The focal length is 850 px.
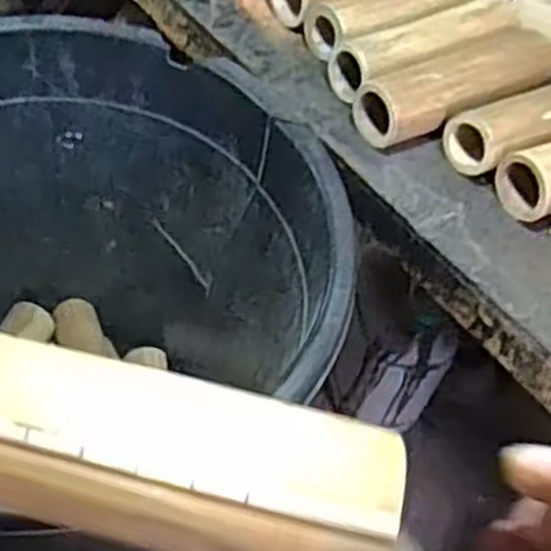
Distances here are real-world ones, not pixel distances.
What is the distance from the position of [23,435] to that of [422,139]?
56.9 centimetres

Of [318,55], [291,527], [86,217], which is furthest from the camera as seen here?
[86,217]

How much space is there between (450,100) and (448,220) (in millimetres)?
103

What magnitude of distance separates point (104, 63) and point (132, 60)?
0.031m

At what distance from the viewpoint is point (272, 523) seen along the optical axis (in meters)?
0.260

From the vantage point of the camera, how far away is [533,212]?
70.2cm

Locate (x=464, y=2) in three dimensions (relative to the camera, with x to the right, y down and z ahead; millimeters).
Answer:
(165, -244, 808)

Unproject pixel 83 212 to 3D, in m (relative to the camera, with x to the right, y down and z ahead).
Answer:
(-0.218, -0.072, 0.956)

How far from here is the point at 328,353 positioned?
0.604 m

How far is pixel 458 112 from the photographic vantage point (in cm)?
73.5

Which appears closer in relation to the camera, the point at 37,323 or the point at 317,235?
the point at 317,235

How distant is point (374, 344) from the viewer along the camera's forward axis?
1.059 metres

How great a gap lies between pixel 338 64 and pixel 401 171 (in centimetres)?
11.1

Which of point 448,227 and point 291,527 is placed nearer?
point 291,527

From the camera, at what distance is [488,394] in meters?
1.122

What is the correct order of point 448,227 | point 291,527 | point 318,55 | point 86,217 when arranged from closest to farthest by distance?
point 291,527, point 448,227, point 318,55, point 86,217

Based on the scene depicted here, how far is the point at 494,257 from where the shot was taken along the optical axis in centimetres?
68.8

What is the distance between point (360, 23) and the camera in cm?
76.5

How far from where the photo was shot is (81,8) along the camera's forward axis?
54.93 inches

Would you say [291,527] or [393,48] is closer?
[291,527]

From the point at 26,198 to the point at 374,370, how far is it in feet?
1.531

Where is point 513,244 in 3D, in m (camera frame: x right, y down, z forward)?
(0.181, -0.023, 0.700)

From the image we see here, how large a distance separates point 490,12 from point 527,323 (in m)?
0.309
